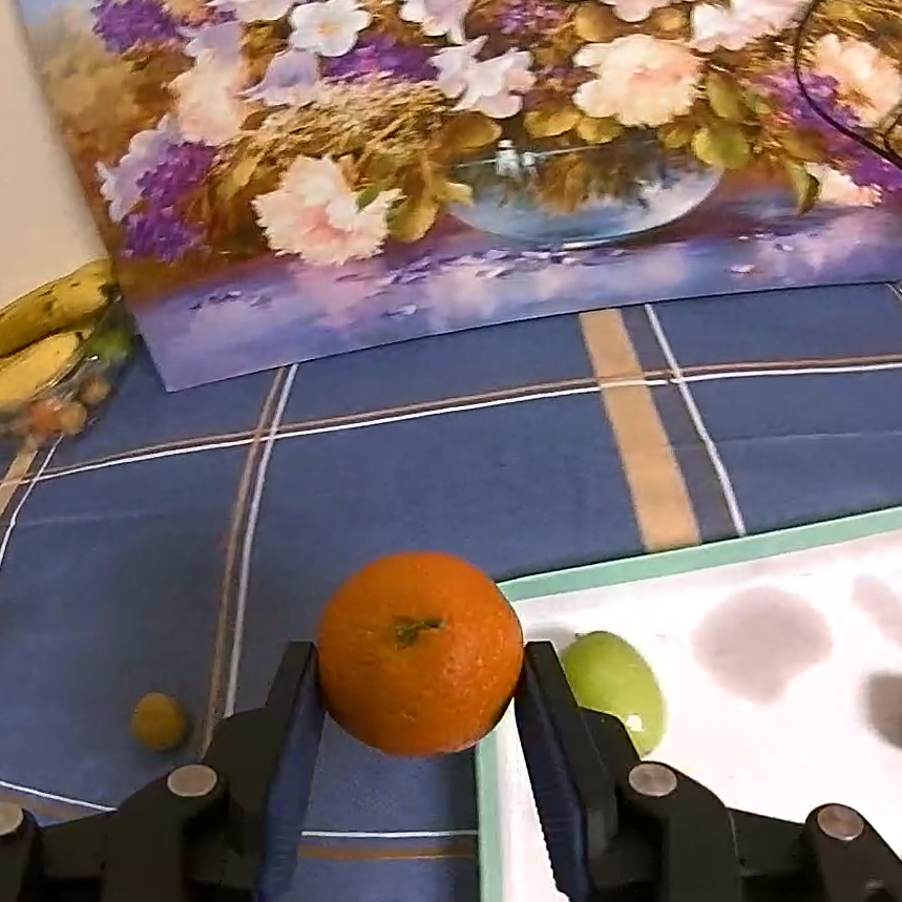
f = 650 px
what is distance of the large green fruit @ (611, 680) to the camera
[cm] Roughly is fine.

21

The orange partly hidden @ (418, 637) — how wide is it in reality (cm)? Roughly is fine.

4

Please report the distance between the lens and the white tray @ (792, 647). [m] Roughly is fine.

0.23

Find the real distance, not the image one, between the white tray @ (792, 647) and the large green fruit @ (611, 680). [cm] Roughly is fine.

9

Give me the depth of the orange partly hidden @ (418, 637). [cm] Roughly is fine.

10

